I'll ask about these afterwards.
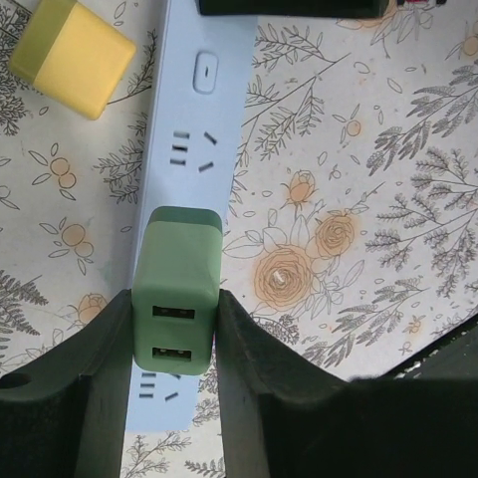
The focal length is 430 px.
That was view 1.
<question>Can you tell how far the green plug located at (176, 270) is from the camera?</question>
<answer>about 12.7 cm</answer>
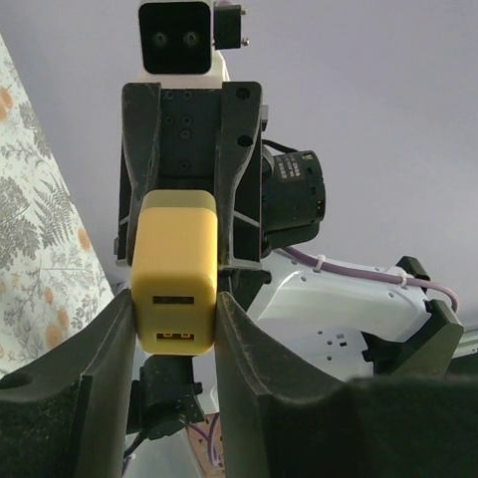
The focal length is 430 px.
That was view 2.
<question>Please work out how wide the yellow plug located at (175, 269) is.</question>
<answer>about 2.5 cm</answer>
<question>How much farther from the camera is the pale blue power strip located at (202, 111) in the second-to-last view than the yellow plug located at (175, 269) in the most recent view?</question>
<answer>7.8 cm</answer>
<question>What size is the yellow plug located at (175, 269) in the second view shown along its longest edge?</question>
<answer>about 5.6 cm</answer>
